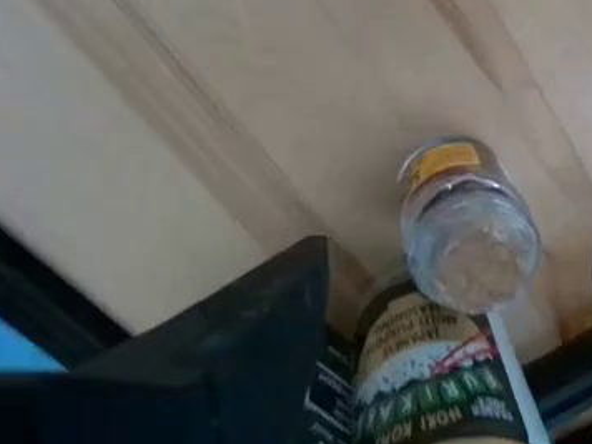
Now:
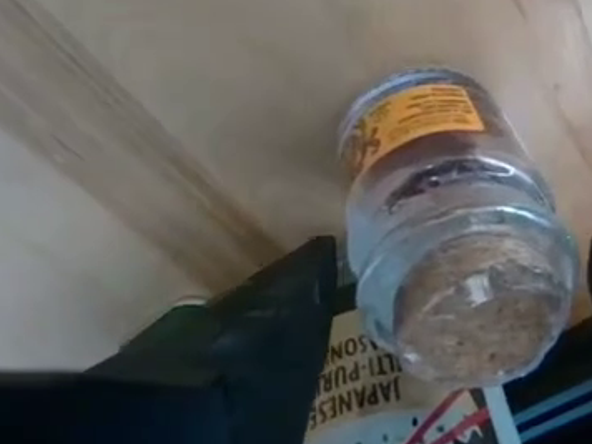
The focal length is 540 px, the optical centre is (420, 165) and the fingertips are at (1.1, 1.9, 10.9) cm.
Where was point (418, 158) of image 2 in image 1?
[440, 182]
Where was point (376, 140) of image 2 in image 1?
[417, 175]
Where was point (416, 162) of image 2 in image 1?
[439, 184]
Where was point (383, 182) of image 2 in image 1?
[420, 198]
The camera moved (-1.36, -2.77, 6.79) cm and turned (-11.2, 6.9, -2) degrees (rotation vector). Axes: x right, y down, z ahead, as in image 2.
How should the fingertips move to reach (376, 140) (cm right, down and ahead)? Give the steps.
Same point in image 1: (417, 175)
Lens distortion: small
Corrected for the turn = (417, 175) rotated by (11.2, -6.9, 2) degrees = (352, 67)
Disparity in y = 67 − 140 = -73 px
Pixels from centre = 67 − 165 = -98 px
Depth = (focal length × move down − pixels from centre × move ahead) / disparity = (540 × (-2.77) − (-98) × 6.79) / (-73) = (-1495.8 − (-665.42)) / (-73) = -830.38 / (-73) = 11.4 cm
Right of the camera = (x − centre x) × depth / focal length = (376 − 420) × 11.4 / 540 = -0.9 cm
Down from the camera = (y − centre y) × depth / focal length = (140 − 165) × 11.4 / 540 = -0.5 cm
Offset = (right, down, depth) − fingertips = (-0.9, -0.5, 11.4) − (1.1, 1.9, 10.9) = (-2.0, -2.4, 0.5) cm
Between the fingers? no
